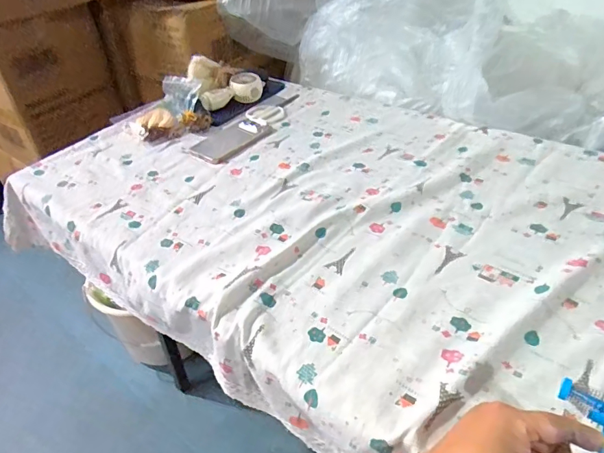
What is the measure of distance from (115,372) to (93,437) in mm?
220

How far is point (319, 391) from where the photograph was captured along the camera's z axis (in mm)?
430

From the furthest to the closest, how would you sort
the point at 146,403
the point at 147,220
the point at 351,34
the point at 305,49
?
the point at 146,403 > the point at 305,49 > the point at 351,34 > the point at 147,220

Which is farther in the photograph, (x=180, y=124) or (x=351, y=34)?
(x=351, y=34)

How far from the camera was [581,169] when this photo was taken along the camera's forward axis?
0.712m

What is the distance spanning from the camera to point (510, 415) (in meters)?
0.334

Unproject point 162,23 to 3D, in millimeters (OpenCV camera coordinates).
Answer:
(-368, -535, 1139)

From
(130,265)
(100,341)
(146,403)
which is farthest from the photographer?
(100,341)

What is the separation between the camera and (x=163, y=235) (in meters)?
0.620

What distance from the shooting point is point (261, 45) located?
3.922 ft

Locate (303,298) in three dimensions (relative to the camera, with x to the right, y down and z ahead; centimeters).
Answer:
(0.2, 8.4, 52.0)

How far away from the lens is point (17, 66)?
3.812 feet

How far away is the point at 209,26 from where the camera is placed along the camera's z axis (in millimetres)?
1184

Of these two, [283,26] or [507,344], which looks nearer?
[507,344]

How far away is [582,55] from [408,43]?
38.0 cm

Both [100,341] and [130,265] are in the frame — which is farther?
[100,341]

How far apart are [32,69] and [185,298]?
1.067 m

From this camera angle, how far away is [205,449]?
1.132m

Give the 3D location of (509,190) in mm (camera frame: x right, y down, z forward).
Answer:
(305, -53, 679)

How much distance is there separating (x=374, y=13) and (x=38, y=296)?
1.556 meters

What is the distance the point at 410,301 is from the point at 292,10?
915 mm

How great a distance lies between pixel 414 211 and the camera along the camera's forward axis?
64.4 centimetres

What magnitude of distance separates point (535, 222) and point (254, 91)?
589 mm
